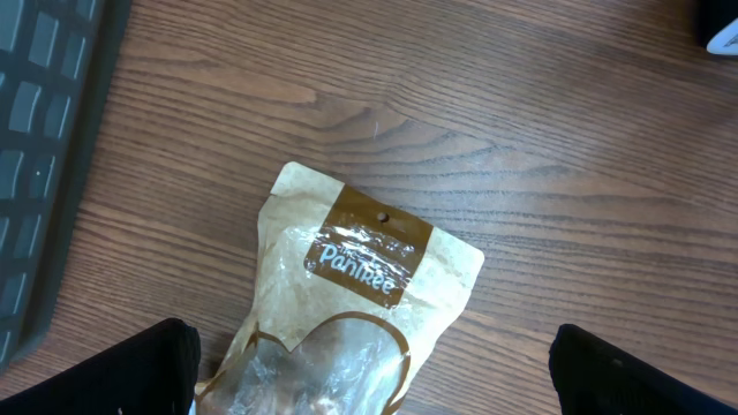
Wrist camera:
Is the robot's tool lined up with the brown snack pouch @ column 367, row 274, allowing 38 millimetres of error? Nope
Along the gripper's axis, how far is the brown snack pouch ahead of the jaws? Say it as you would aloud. One hundred thirty-six millimetres
